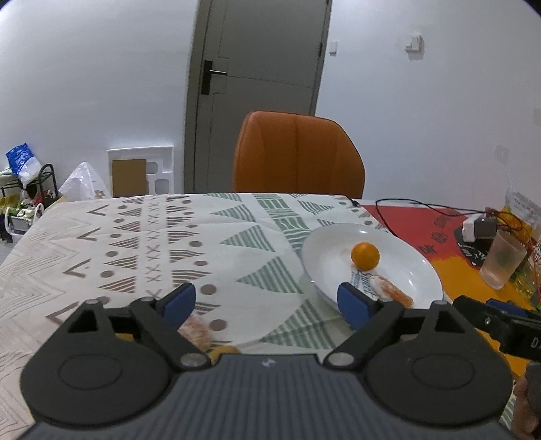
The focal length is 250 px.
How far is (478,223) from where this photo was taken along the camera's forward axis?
18.48 inches

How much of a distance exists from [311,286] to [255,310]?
0.083 metres

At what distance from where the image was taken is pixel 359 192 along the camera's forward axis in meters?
0.843

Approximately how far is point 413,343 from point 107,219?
45.2 centimetres

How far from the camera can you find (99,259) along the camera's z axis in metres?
0.288

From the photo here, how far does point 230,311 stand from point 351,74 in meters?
1.477

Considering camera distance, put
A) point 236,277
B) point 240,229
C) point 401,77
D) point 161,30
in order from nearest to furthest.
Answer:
point 236,277, point 240,229, point 401,77, point 161,30

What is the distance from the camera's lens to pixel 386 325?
0.075 meters

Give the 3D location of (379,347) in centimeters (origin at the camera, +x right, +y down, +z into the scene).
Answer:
(3.6, 3.9, 6.9)

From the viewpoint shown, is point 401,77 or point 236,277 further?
point 401,77

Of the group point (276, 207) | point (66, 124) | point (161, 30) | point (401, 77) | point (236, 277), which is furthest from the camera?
point (66, 124)

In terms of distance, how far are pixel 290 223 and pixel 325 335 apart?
0.226 metres

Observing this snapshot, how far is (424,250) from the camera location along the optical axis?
43.9 centimetres

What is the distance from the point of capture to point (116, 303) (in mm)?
231

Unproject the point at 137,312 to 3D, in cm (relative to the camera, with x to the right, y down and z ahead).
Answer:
(-4.8, 3.2, 8.0)

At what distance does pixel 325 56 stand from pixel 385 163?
0.960m

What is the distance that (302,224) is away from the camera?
0.443 metres

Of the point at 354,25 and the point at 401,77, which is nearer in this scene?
the point at 401,77

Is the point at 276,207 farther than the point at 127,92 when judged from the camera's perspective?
No

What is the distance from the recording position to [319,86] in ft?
5.153

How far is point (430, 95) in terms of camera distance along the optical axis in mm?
761

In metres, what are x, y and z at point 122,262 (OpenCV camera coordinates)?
(-0.193, 0.048, 0.293)

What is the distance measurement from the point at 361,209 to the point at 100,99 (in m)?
1.631
